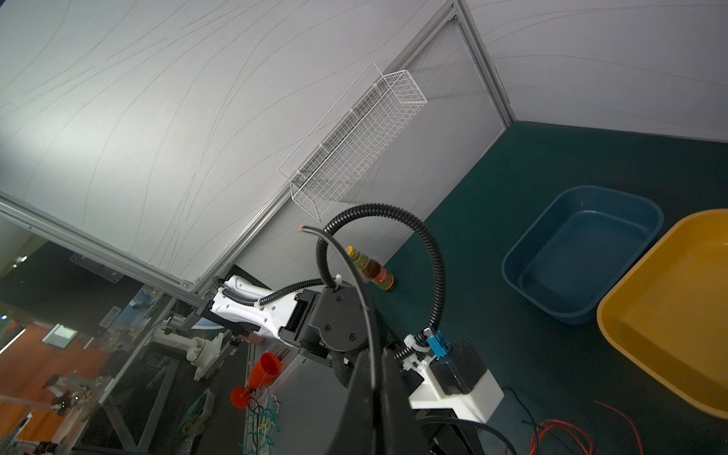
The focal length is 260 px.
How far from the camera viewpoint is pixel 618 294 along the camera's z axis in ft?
1.265

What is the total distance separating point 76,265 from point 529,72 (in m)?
1.307

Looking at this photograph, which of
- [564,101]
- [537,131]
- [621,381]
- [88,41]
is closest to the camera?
[621,381]

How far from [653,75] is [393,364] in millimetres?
713

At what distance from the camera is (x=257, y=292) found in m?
0.415

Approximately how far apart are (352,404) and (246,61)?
0.709 metres

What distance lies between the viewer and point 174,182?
61.8cm

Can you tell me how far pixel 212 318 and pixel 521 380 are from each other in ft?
1.780

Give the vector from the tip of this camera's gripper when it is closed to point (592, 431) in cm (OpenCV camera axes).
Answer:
(30.8, 23.3, 26.8)

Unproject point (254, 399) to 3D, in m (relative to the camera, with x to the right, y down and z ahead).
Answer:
(-0.425, 0.591, 0.891)

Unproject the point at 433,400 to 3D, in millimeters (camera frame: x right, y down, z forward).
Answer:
(49, 146, 219)

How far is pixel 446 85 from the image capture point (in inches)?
30.16

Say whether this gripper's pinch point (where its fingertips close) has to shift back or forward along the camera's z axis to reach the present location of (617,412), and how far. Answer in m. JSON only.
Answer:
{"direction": "forward", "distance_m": 0.264}

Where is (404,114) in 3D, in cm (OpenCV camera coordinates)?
(8.0, -28.3, 73.7)

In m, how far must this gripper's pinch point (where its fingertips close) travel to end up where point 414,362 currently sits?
0.168

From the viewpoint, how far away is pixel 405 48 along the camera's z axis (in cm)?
68.4

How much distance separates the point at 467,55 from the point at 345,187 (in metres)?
0.511

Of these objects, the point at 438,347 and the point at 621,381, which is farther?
the point at 621,381

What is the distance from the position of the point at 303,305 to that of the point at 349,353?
14.1 cm

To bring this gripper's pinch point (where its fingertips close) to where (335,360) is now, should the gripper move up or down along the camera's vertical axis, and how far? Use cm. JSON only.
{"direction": "down", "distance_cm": 7.9}

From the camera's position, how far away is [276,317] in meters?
0.356

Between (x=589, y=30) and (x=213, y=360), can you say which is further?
(x=213, y=360)

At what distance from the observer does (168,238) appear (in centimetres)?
65.5

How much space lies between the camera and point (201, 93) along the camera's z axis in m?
0.577

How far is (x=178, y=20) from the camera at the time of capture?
0.523 meters

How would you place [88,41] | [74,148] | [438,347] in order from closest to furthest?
1. [438,347]
2. [88,41]
3. [74,148]

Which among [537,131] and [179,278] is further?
[537,131]
